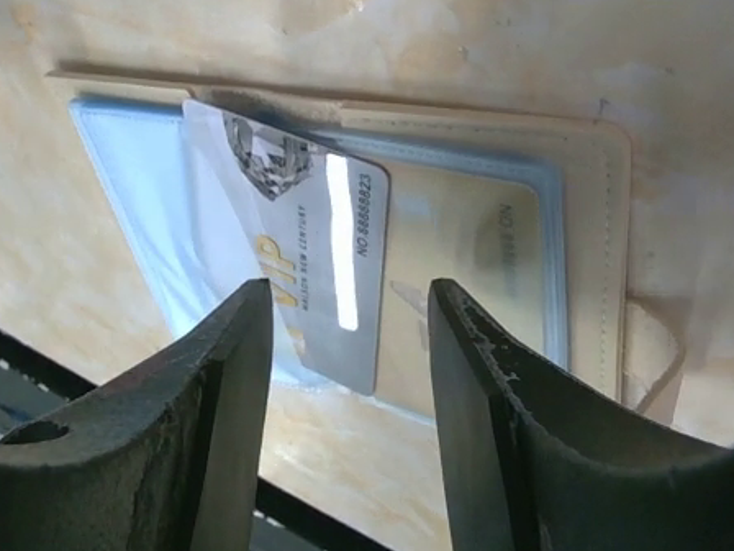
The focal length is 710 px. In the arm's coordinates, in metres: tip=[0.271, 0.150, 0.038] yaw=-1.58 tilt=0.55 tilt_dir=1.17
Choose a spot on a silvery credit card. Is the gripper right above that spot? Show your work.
Silvery credit card: at (289, 195)
Going straight down, the gripper lands at: (402, 226)
Gap right in the picture ≈ -0.028 m
Gap up in the picture ≈ 0.002 m
Picture right, in the arm's axes = (cos(yaw), sin(yaw)) = (cos(-1.58), sin(-1.58)) = (-0.009, -1.000)
Picture up, in the arm's axes = (-sin(yaw), cos(yaw)) = (1.000, -0.009)
Move = gap right * picture right + gap up * picture up = -0.028 * (-0.009, -1.000) + 0.002 * (1.000, -0.009) = (0.002, 0.028) m
Goal = tip + move = (0.271, 0.150) + (0.002, 0.028) = (0.273, 0.178) m
Length of the move = sqrt(0.002^2 + 0.028^2) = 0.028 m
Lined up (within 0.02 m)? 0.028 >= 0.02, so no
